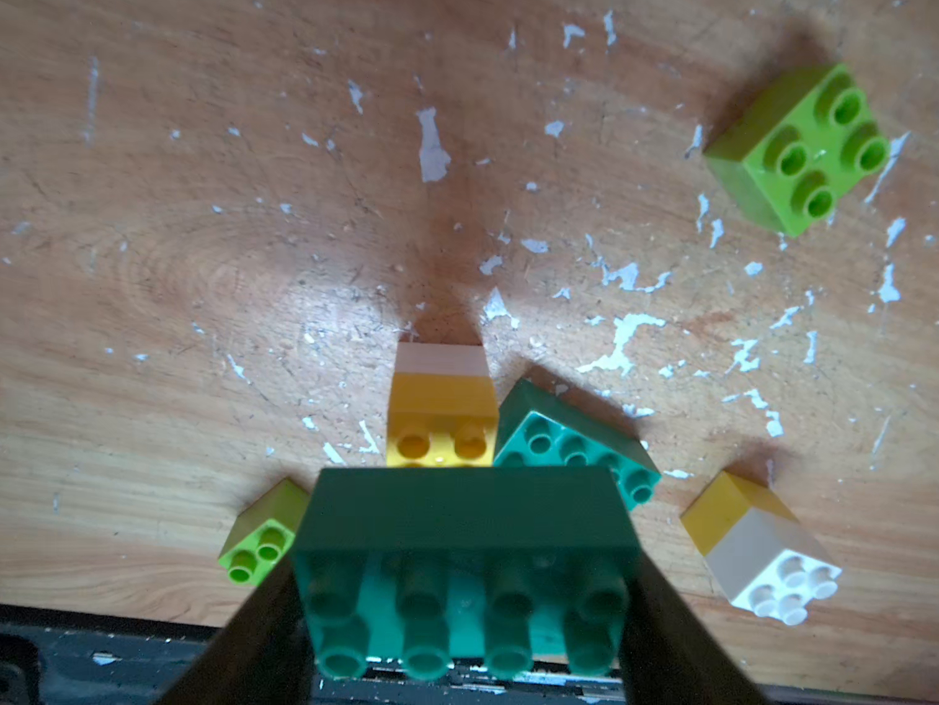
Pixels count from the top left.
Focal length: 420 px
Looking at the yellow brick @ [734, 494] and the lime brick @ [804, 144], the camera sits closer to the lime brick.
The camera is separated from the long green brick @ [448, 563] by 2.8 inches.
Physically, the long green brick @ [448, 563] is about 2.3 inches in length.
